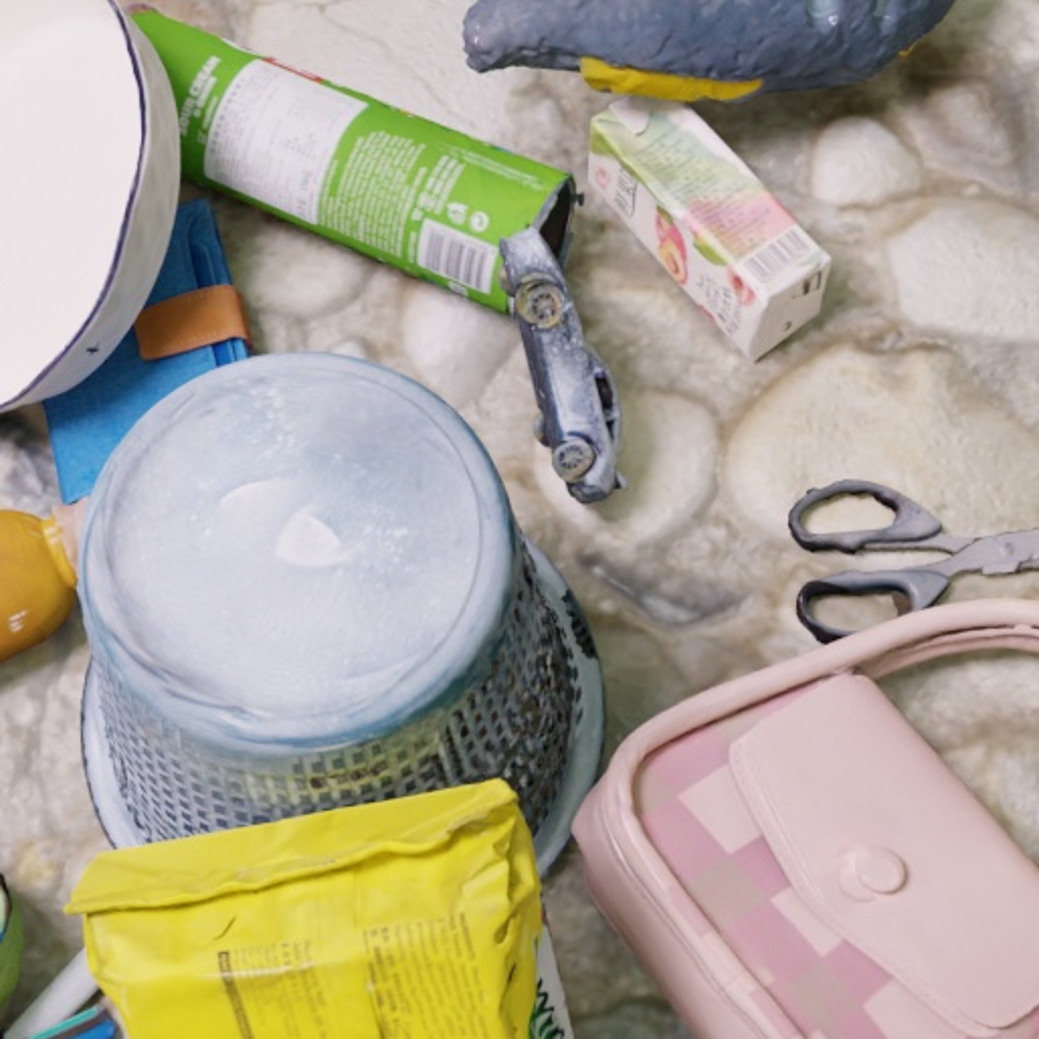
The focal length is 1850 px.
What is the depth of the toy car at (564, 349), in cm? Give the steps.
Edge pixels: (531, 227), (599, 501)
Real span across the view ~ 11.9 cm
Apparent span = sqrt((599 - 531)**2 + (501 - 227)**2) = 282 px
Distance from the camera = focal length * real span / apparent span = 1850 * 11.9 / 282 = 78.1 cm
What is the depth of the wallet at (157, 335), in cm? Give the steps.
Edge pixels: (227, 259), (61, 500)
Real span across the view ~ 13.7 cm
Apparent span = sqrt((227 - 61)**2 + (500 - 259)**2) = 293 px
Distance from the camera = focal length * real span / apparent span = 1850 * 13.7 / 293 = 86.5 cm
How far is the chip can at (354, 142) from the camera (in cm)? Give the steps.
Edge pixels: (134, 23), (577, 197)
Real span across the view ~ 22.0 cm
Apparent span = sqrt((577 - 134)**2 + (197 - 23)**2) = 476 px
Distance from the camera = focal length * real span / apparent span = 1850 * 22.0 / 476 = 85.5 cm
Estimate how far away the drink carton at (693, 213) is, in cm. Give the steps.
Edge pixels: (599, 111), (807, 324)
Real span across the view ~ 13.2 cm
Apparent span = sqrt((807 - 599)**2 + (324 - 111)**2) = 298 px
Distance from the camera = focal length * real span / apparent span = 1850 * 13.2 / 298 = 81.9 cm
